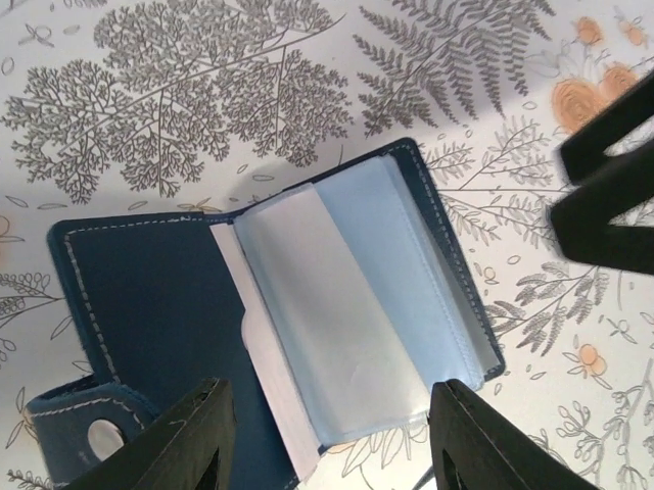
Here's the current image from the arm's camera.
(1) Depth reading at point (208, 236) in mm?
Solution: around 162mm
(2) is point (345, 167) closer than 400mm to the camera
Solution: yes
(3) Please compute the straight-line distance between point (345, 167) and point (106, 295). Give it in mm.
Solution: around 102mm
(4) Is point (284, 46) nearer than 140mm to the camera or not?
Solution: no
